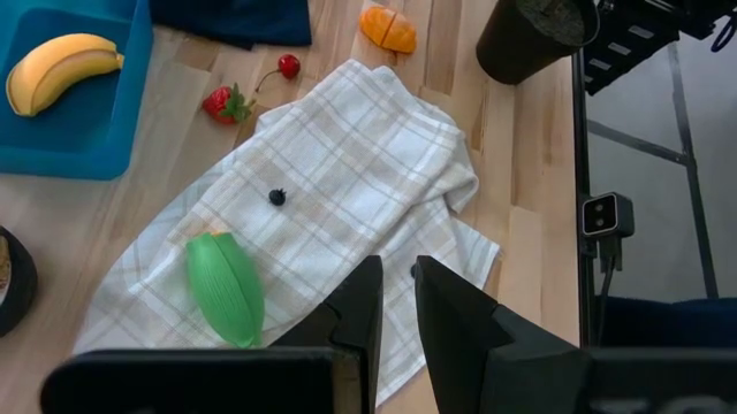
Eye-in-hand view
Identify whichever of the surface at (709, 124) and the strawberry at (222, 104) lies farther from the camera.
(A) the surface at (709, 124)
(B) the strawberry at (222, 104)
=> A
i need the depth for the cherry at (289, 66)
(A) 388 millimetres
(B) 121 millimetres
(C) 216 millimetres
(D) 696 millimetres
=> A
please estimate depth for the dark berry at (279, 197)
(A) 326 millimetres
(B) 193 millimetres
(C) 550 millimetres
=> A
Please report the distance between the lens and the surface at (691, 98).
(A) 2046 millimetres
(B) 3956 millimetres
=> A
